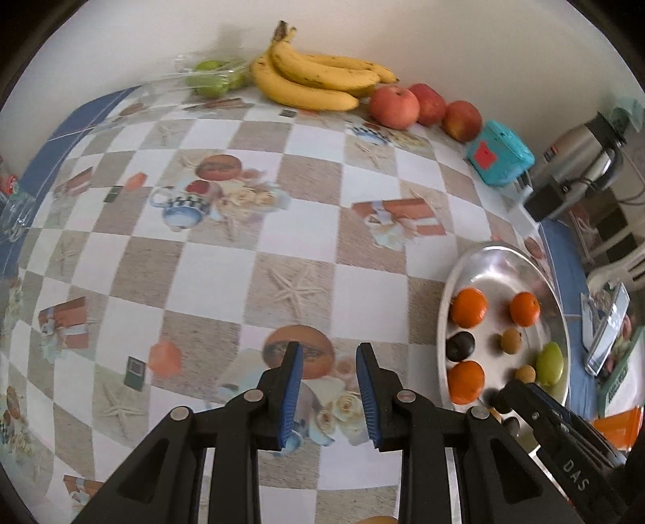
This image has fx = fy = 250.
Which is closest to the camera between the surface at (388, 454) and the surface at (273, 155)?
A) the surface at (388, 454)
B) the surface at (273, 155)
A)
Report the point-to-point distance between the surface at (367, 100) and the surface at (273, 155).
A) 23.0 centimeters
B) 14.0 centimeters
A)
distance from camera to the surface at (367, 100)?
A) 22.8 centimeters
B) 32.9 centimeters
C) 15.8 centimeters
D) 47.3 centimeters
B)
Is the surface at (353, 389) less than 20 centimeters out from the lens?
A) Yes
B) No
A)
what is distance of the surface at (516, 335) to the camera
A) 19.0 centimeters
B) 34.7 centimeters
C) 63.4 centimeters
A)
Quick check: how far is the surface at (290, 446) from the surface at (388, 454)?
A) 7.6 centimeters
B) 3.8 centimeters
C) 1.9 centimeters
A)
